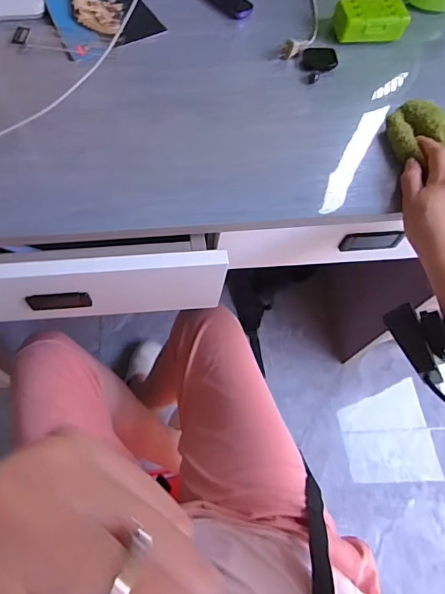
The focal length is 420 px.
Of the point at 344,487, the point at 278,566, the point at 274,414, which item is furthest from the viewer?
the point at 344,487

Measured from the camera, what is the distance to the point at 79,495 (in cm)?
9.8

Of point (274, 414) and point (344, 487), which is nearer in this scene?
point (274, 414)

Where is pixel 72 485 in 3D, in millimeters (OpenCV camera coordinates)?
(-36, 43, 99)

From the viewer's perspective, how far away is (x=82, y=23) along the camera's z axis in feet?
1.804

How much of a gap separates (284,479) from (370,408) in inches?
27.30

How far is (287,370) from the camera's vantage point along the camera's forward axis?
45.33 inches

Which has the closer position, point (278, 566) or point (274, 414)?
point (278, 566)

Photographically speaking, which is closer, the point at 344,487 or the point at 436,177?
the point at 436,177

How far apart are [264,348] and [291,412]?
16.5cm

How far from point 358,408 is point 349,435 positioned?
81mm

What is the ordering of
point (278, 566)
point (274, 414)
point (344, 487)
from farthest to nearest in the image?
1. point (344, 487)
2. point (274, 414)
3. point (278, 566)

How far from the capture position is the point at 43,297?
1.558ft

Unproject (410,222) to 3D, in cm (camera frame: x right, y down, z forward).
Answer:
(18.7, -8.2, 46.7)

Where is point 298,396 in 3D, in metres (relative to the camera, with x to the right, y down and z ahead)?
(0.169, 0.234, 1.124)

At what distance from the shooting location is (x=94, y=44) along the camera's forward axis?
535 millimetres

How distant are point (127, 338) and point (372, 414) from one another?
0.648m

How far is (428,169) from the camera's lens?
475mm

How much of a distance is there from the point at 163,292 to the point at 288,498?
0.910 feet

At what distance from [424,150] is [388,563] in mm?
898

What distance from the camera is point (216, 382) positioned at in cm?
61.3

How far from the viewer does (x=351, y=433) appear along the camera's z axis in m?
1.125

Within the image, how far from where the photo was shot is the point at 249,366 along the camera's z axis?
653 millimetres
